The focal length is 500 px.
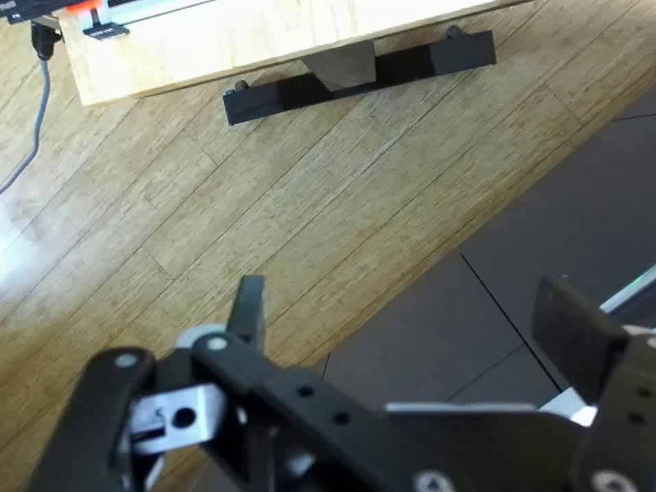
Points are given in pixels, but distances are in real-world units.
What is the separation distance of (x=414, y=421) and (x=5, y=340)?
173.7cm

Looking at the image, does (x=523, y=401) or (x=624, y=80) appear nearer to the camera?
(x=523, y=401)

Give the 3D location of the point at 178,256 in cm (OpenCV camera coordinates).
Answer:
(-41.9, 3.0, 138.6)

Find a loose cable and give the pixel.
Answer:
[28,164]

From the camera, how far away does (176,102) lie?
1308mm

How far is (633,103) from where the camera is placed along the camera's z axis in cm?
109.8

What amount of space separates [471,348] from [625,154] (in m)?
0.466

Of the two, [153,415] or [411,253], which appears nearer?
[153,415]

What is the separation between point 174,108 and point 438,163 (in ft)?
2.297

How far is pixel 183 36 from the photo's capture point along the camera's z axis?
553mm

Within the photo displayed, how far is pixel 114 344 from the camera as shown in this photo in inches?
57.31

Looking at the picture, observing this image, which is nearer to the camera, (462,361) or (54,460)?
(54,460)

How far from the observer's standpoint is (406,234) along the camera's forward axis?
130.0 cm

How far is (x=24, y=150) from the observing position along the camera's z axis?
1.368 m

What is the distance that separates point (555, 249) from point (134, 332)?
1.164 m

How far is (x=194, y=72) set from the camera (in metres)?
0.561

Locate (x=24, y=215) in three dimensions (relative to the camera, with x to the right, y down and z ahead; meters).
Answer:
(-0.879, -0.088, 1.412)

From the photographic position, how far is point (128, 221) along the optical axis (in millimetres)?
1385
